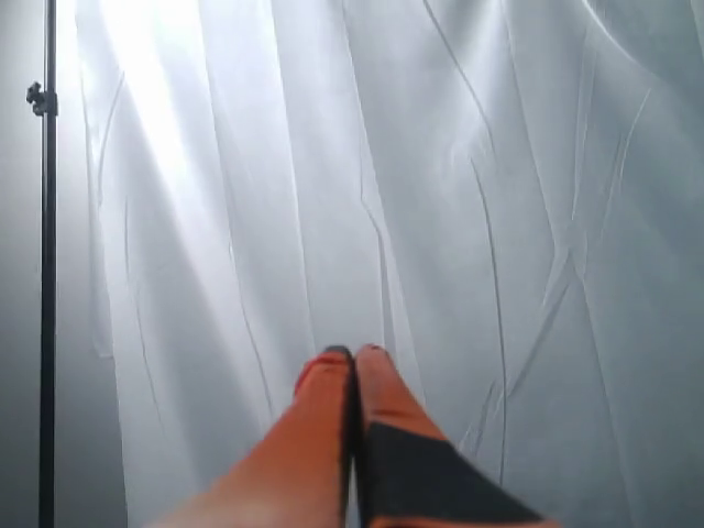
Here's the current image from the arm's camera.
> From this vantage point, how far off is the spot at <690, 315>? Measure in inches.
30.9in
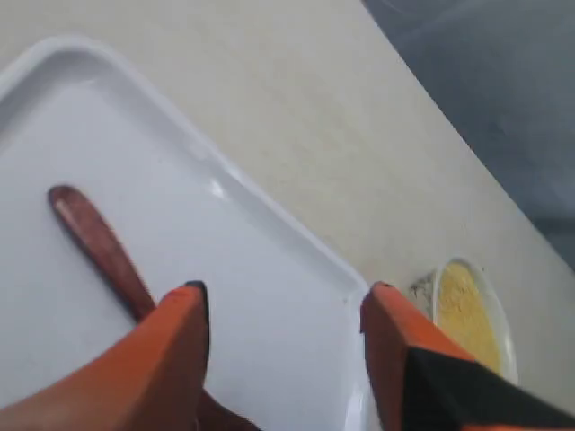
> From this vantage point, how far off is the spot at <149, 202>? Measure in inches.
8.5in
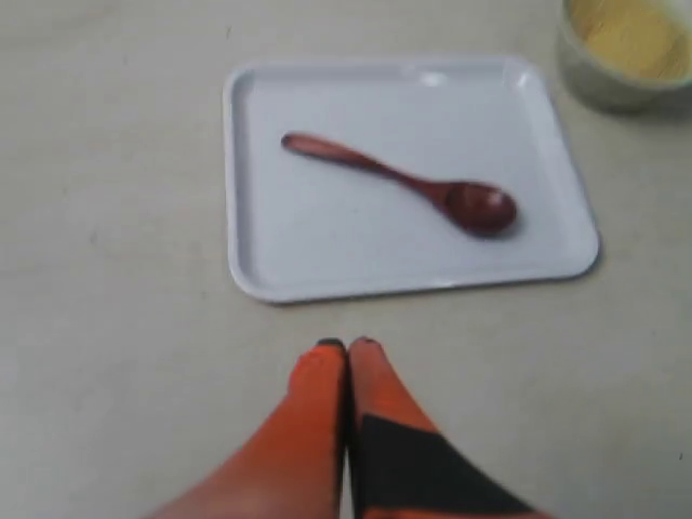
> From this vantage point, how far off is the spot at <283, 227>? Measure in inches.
14.7in
